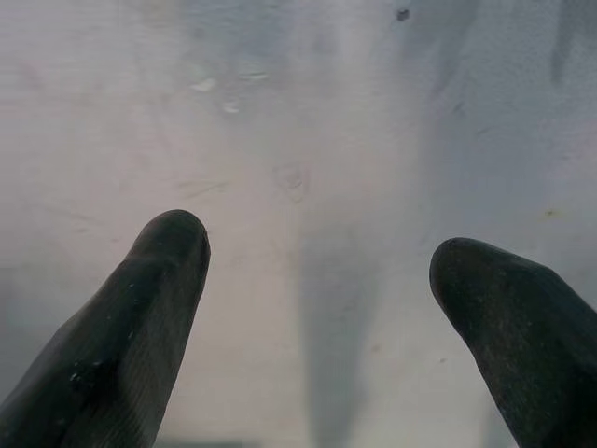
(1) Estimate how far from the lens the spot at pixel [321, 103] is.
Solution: 12.0 inches
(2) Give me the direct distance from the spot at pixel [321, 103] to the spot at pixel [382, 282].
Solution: 8.5 inches
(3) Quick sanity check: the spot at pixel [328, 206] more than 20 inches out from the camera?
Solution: no
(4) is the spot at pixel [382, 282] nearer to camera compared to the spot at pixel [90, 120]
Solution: no
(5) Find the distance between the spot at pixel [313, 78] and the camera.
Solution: 11.5 inches
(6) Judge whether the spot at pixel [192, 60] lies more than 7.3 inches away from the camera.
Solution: yes
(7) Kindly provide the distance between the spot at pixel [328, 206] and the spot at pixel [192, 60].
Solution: 6.8 inches
